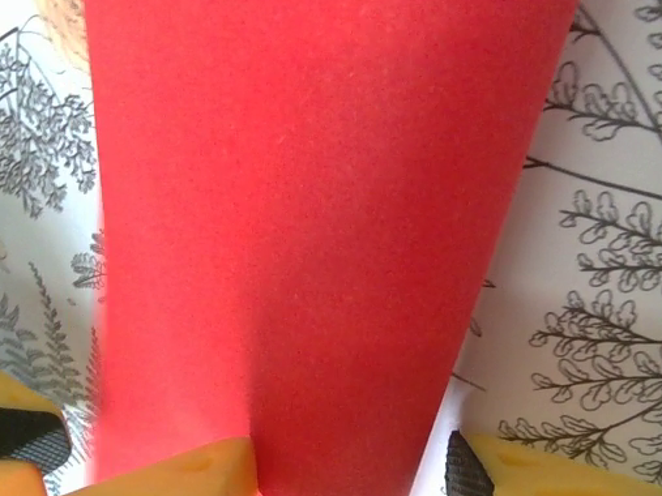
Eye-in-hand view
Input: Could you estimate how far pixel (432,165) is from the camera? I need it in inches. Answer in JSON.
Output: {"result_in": 2.8}
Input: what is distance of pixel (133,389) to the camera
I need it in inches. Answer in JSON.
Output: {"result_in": 5.0}
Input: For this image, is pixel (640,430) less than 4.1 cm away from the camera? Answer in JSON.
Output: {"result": false}
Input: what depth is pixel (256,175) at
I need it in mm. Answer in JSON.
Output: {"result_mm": 85}
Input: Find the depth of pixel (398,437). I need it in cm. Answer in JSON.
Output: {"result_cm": 9.0}
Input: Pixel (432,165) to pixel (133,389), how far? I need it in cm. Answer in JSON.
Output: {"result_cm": 9.6}
